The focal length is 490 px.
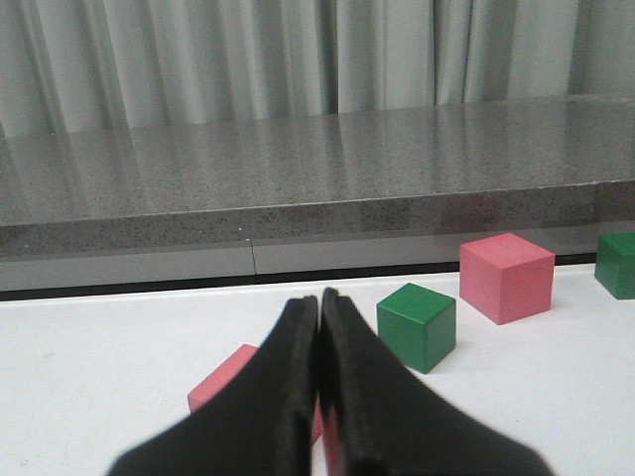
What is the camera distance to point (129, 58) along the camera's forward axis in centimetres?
109.8

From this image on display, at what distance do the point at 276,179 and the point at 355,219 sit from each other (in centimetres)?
14.5

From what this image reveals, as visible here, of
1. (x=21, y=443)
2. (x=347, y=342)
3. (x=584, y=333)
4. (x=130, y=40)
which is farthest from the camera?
(x=130, y=40)

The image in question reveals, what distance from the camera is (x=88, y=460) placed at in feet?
1.156

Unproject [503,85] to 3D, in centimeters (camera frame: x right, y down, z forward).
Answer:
(44.1, -31.0, 116.6)

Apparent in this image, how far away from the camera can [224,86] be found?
1158 millimetres

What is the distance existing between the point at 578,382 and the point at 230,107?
3.205 ft

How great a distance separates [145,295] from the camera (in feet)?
1.889

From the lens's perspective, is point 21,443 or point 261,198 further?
point 261,198

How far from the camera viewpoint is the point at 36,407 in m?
0.409

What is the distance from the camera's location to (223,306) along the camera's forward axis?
1.751ft

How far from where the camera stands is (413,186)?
553mm

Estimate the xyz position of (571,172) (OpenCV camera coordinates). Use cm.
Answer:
(28.7, -5.0, 55.4)

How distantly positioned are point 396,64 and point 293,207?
68.6 cm

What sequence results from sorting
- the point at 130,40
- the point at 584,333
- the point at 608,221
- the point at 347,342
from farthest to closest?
the point at 130,40 > the point at 608,221 > the point at 584,333 > the point at 347,342

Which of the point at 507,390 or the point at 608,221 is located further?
the point at 608,221

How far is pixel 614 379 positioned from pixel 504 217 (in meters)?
0.198

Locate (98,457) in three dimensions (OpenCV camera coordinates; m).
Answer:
(-0.159, 0.175, 0.354)

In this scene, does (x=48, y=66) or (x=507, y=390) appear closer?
(x=507, y=390)

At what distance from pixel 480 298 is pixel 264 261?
242mm

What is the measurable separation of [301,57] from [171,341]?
812 mm

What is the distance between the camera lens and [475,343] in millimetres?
437

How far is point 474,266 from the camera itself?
47.4 cm
